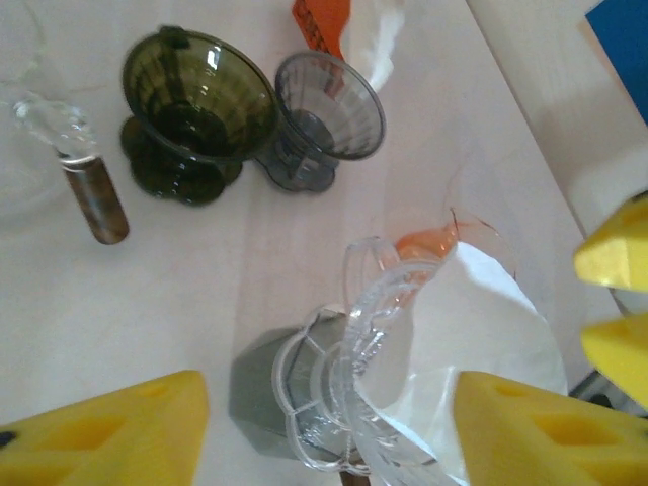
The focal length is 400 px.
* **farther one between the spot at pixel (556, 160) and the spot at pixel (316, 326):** The spot at pixel (556, 160).
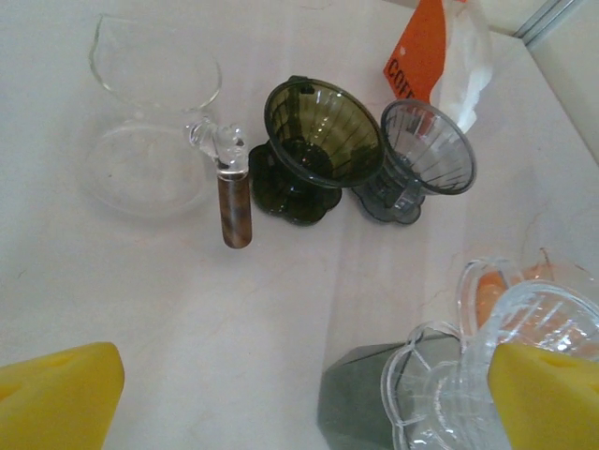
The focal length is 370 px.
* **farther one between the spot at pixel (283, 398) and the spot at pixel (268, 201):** The spot at pixel (268, 201).
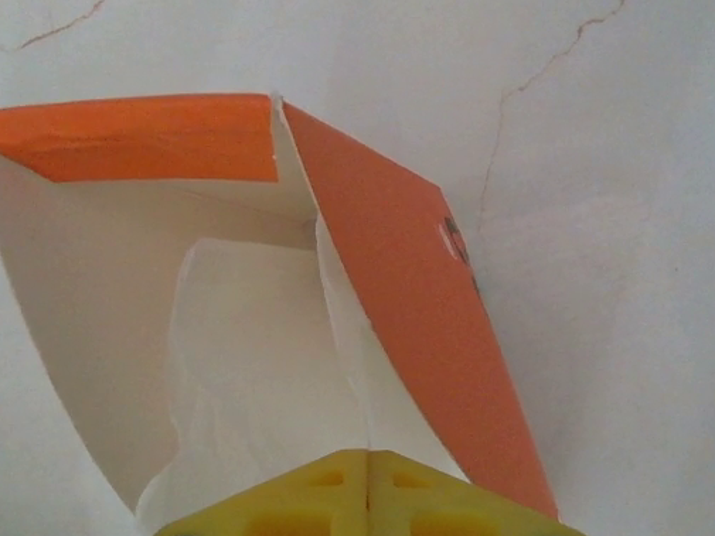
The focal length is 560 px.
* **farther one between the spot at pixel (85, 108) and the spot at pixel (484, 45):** The spot at pixel (484, 45).
